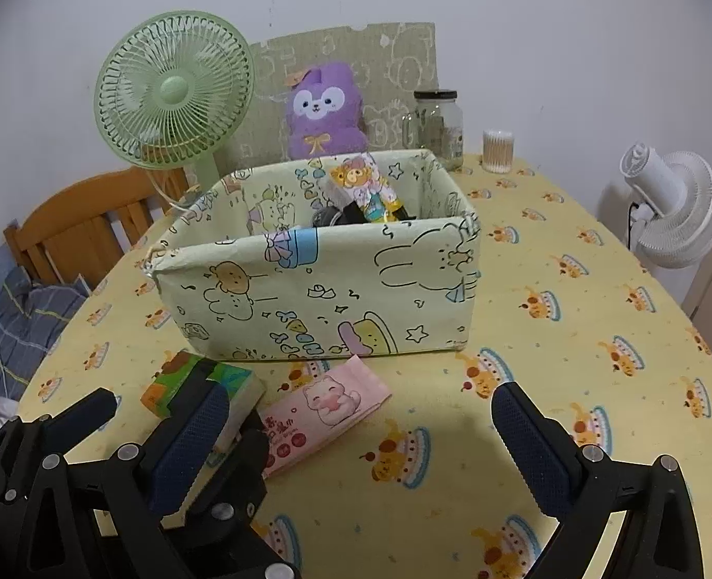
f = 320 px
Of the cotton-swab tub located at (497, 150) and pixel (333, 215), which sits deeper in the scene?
cotton-swab tub located at (497, 150)
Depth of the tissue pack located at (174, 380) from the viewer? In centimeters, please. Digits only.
17.7
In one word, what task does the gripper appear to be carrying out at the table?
Tidying
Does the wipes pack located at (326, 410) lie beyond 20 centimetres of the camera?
No.
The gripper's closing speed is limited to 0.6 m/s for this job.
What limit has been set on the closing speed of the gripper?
0.6 m/s
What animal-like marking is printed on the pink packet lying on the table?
A cartoon pig or cat-like character
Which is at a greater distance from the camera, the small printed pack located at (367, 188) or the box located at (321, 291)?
small printed pack
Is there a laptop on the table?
No, there is no laptop on the table.
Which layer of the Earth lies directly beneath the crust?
The mantle
